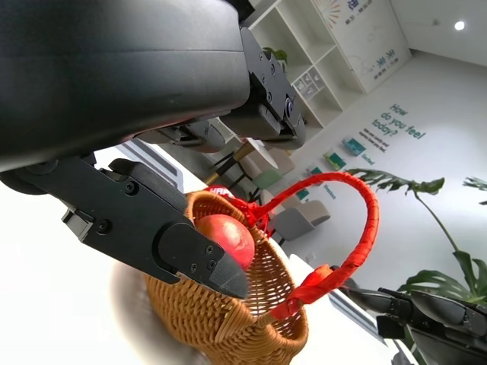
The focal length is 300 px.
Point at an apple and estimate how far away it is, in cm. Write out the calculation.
Pixel: (222, 228)
Endpoints: (207, 216), (253, 255)
Size in pixels = sqrt((253 - 207)^2 + (255 - 216)^2) = 60 px
Actual size: about 6.1 cm
Distance from the camera = focal length * actual size / size in pixels = 300 * 6.1 / 60 = 30.5 cm
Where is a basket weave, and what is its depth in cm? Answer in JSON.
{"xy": [236, 331], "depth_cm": 21.9}
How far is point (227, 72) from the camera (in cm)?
8.8
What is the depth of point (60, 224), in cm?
25.6
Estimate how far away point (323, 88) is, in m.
3.878
